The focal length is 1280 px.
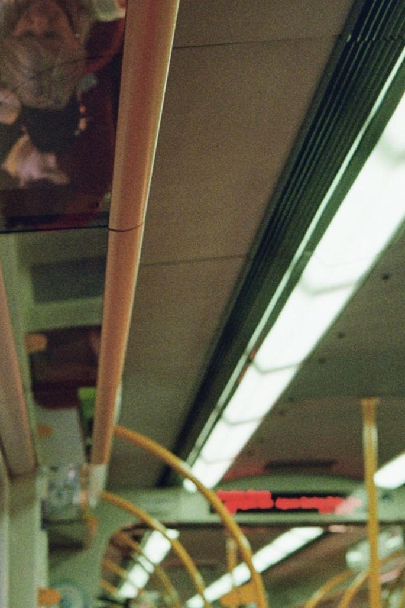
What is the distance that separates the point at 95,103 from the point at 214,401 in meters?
6.38

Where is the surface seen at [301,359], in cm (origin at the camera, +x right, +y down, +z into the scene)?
(59, 33, 760)

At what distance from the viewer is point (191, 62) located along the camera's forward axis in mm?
3829

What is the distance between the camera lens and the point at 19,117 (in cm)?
250

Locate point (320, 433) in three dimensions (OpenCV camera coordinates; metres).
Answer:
(0.99, 1.10, 10.84)

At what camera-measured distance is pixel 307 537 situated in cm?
1722

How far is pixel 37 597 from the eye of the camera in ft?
26.1

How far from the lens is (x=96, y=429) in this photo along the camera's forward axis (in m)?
6.54

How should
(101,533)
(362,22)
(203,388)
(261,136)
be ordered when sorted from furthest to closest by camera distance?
1. (101,533)
2. (203,388)
3. (261,136)
4. (362,22)

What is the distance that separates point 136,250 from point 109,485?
10.1 metres

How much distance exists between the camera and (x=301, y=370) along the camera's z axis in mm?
8251

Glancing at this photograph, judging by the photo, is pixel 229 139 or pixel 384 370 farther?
pixel 384 370

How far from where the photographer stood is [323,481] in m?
12.9

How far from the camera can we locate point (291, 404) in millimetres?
9403

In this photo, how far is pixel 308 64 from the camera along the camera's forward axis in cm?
386

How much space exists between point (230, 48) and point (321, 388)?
214 inches

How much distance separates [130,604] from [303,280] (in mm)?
11325

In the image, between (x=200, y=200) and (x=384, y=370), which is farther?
(x=384, y=370)

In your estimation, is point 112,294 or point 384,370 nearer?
point 112,294

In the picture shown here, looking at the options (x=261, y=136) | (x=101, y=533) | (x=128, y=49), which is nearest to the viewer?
(x=128, y=49)

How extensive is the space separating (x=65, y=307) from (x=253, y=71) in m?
0.99

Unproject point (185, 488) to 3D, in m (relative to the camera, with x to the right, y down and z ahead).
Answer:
(-0.17, 1.87, 12.94)

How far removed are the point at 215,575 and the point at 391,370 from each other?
17.7 m
